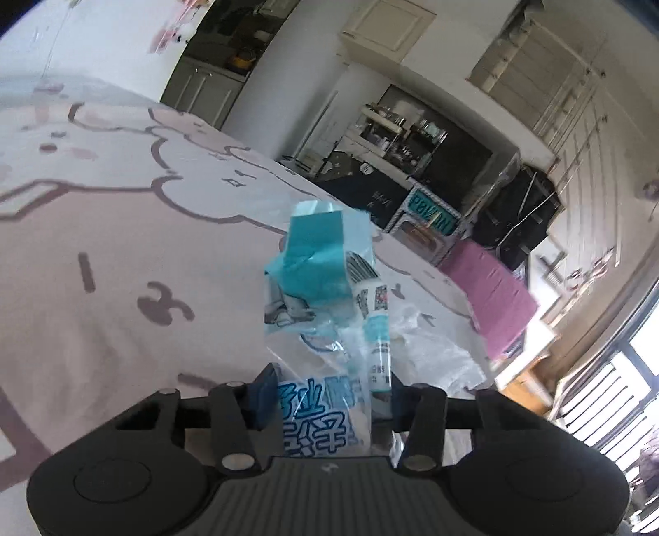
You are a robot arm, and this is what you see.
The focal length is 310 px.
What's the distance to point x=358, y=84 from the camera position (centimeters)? Seen from the camera, point x=358, y=84 lies at a depth of 209.1 cm.
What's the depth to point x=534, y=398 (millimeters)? Measured from the camera, point x=534, y=398 is 2181 mm away.
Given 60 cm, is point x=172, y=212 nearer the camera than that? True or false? true
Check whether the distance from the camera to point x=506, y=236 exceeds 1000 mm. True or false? true
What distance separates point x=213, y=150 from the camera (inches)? Point x=213, y=150 has a depth from the camera of 18.0 in.
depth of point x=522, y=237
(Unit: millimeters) Point x=522, y=237 appears at a camera distance of 1721 mm.
